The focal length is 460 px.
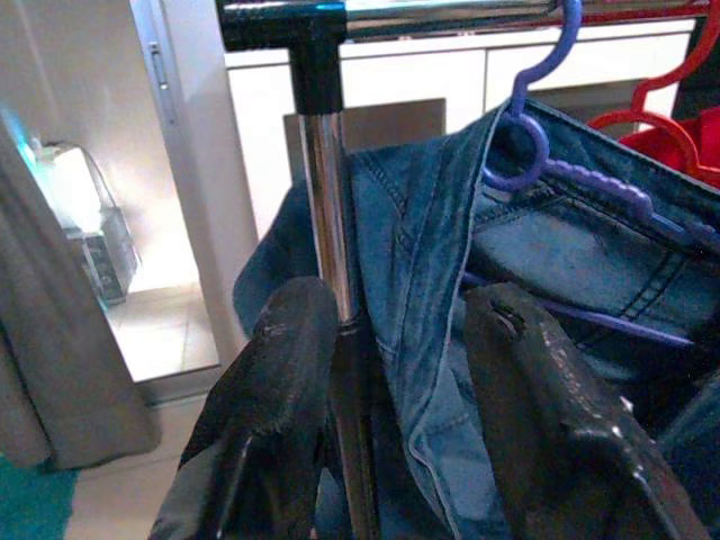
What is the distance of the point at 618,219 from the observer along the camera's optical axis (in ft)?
0.766

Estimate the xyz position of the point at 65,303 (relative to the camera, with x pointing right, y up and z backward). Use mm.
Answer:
(-541, -55, -832)

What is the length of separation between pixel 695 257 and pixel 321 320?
0.738 feet

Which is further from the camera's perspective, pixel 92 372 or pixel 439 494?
pixel 92 372

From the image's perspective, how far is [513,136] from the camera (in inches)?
9.14

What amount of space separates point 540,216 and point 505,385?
18.6 centimetres

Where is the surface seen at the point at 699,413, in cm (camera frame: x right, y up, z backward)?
(16.0, -6.7, -21.9)

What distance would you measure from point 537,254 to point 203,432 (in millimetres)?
218

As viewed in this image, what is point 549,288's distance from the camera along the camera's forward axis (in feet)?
0.814

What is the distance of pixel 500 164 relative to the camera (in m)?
0.240

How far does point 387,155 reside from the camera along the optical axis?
0.273 m

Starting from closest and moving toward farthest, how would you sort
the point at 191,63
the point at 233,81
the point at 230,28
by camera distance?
the point at 230,28 → the point at 233,81 → the point at 191,63

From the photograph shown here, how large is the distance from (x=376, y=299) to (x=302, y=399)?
0.197 metres

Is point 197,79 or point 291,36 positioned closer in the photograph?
point 291,36

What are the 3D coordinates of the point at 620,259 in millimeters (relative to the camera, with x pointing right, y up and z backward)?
(133, 7, -238)

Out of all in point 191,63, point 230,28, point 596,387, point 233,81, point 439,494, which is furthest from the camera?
point 191,63

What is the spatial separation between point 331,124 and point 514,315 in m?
0.158

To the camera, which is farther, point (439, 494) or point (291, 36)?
point (439, 494)

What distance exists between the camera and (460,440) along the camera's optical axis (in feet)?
0.864

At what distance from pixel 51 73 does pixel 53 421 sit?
67.5 cm

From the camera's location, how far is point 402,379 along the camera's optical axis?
10.20 inches

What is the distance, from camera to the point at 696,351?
0.232 m

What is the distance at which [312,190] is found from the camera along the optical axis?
0.228 metres
